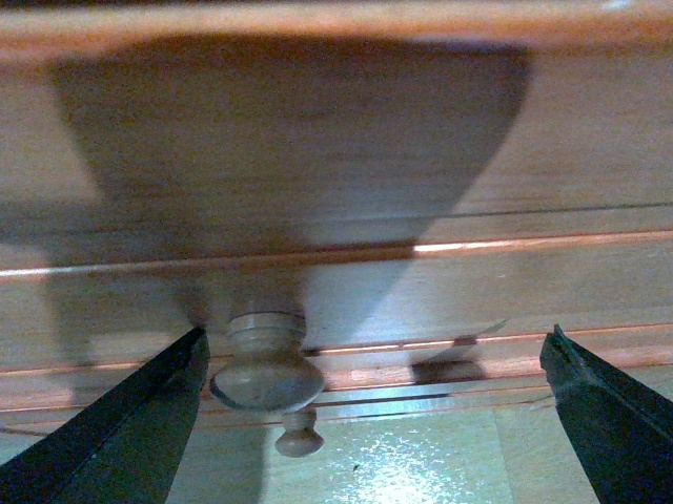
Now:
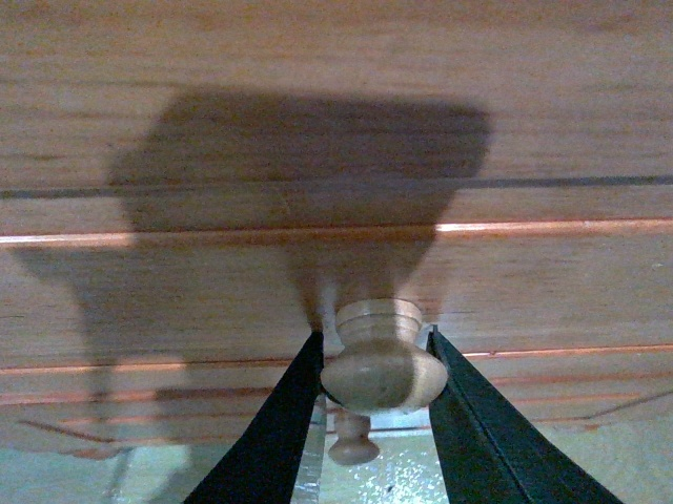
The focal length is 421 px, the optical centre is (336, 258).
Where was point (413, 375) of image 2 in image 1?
moved
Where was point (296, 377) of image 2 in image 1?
on the gripper
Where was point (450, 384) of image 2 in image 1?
on the gripper
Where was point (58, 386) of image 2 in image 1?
out of view
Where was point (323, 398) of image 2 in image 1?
on the gripper
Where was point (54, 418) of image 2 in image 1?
out of view
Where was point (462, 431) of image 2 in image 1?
on the gripper
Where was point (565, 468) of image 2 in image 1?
on the gripper
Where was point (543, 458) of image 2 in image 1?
on the gripper
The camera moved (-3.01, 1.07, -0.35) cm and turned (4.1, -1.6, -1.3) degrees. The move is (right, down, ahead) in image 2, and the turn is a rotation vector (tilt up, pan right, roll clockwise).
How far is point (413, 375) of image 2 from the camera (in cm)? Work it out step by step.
Match in image 1: it moved, so can't triangulate
Depth by eye: about 7.3 cm
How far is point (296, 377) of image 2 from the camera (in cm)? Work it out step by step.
Match in image 1: it moves with the camera, so can't triangulate
Depth by eye: about 7.8 cm
